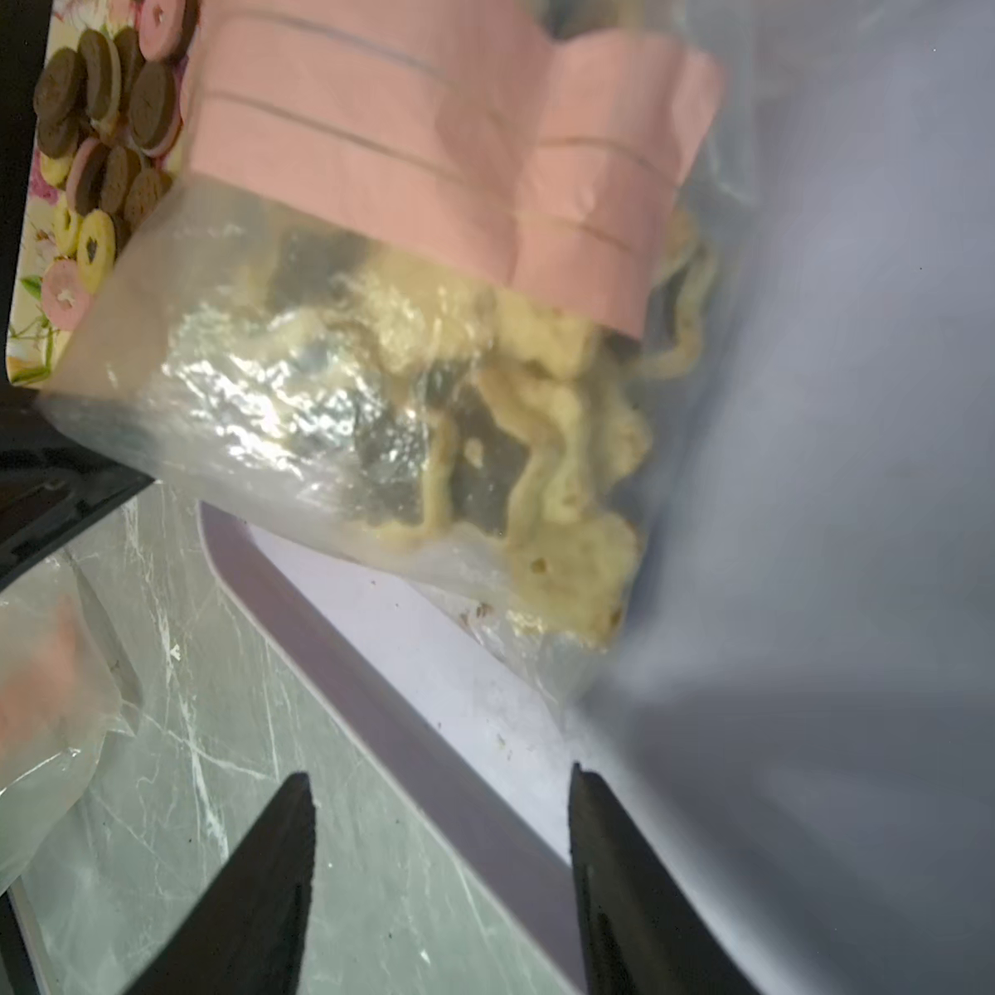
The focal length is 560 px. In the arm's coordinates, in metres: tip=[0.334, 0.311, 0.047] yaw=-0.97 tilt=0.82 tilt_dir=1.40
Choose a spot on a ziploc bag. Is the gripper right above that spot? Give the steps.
Ziploc bag: at (390, 333)
Going straight down, the gripper lands at: (536, 747)
Error right in the picture: about 0.006 m, after correcting for the viewing angle (in raw pixels, the point is left of the landing spot)
Error up in the picture: about 0.070 m
Picture right, in the arm's axes = (cos(yaw), sin(yaw)) = (cos(-0.97), sin(-0.97)) = (0.565, -0.825)
Picture up, in the arm's axes = (-sin(yaw), cos(yaw)) = (0.825, 0.565)
Move = error right * picture right + error up * picture up = 0.006 * (0.565, -0.825) + 0.070 * (0.825, 0.565) = (0.061, 0.035) m
Goal = tip + move = (0.334, 0.311) + (0.061, 0.035) = (0.395, 0.346) m
Length of the move = sqrt(0.061^2 + 0.035^2) = 0.070 m
Lined up (within 0.02 m)? 0.070 >= 0.02, so no
